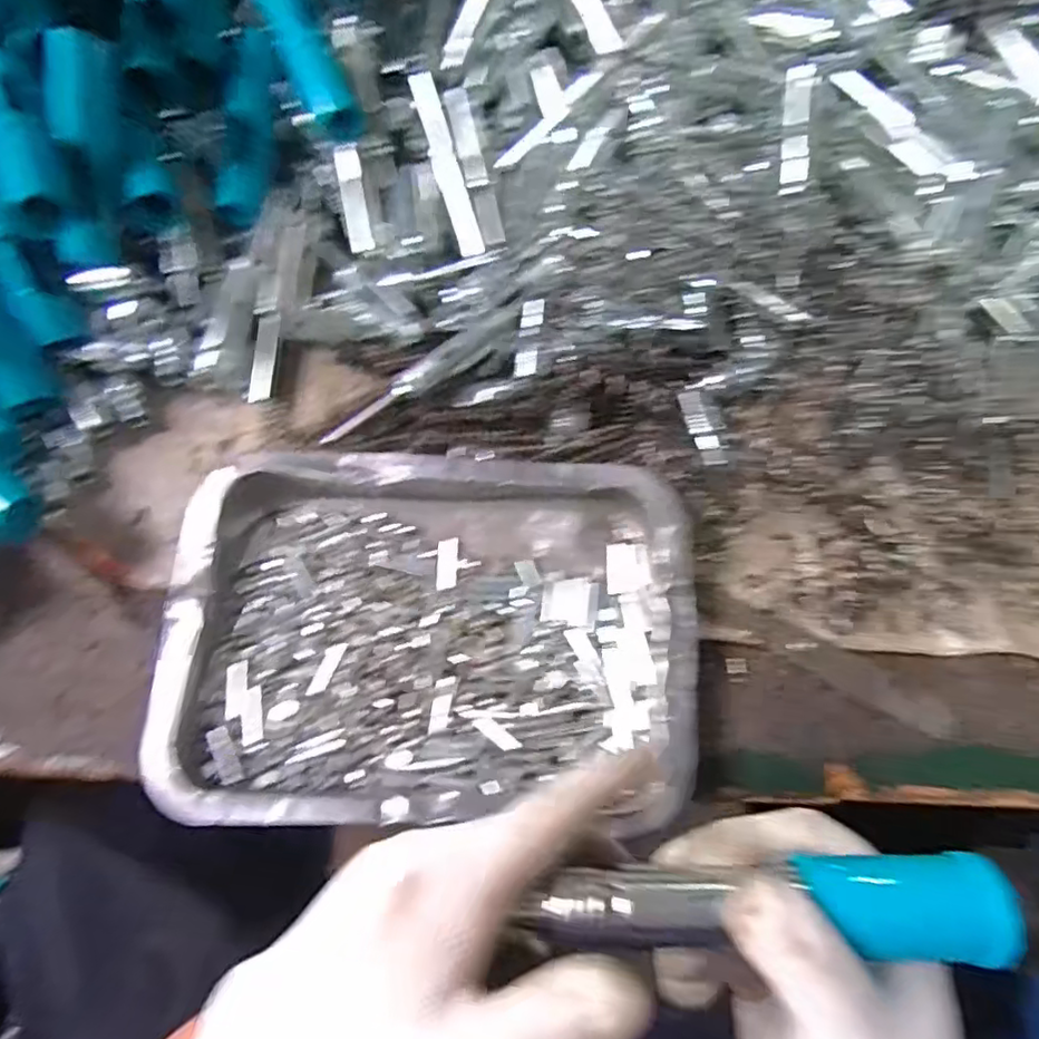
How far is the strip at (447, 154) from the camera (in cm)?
45.9
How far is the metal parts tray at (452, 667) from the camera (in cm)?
34.6
